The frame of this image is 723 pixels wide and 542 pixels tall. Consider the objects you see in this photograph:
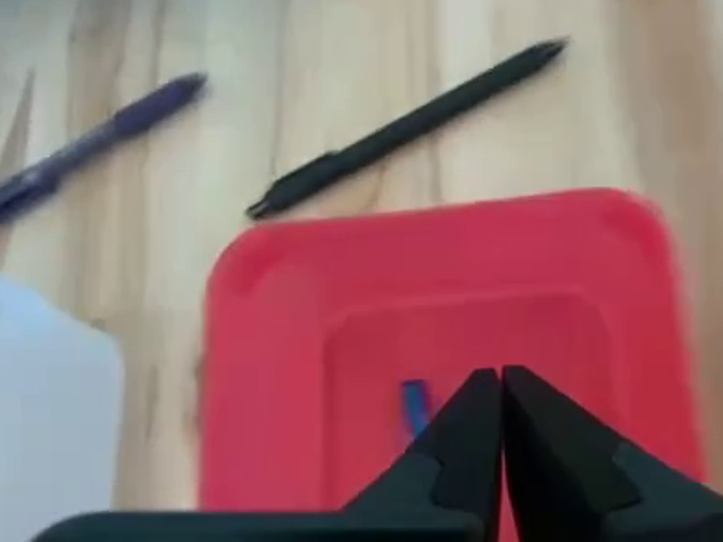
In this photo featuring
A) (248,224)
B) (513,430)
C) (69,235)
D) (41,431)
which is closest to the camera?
(513,430)

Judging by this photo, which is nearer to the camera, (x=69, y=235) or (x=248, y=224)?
(x=248, y=224)

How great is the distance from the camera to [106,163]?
0.942ft

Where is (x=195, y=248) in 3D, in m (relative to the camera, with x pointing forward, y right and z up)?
(0.261, -0.068, 0.009)

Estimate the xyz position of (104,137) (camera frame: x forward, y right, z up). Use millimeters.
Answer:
(288, -114, 60)

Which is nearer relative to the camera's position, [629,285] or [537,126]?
[629,285]

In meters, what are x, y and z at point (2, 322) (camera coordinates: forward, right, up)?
(0.196, -0.107, -0.016)

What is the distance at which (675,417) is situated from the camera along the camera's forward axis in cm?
14.3

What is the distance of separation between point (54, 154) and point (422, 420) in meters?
0.210

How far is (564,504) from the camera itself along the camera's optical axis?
65 mm

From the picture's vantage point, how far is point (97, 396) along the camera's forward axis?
0.235 m

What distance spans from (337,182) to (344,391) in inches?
3.38

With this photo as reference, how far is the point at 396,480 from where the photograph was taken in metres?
0.064

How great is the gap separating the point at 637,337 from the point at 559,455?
13.0 centimetres

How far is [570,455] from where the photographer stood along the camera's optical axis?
0.067 metres

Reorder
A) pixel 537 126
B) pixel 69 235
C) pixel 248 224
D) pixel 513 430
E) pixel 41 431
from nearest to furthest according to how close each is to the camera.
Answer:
pixel 513 430
pixel 41 431
pixel 537 126
pixel 248 224
pixel 69 235

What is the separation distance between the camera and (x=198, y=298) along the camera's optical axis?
0.253 meters

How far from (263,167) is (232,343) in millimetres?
107

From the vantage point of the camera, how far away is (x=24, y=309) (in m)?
0.203

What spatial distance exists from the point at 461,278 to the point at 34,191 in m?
0.204

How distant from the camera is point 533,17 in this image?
250mm

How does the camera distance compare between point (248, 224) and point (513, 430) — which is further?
point (248, 224)

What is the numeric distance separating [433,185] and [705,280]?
10.8cm
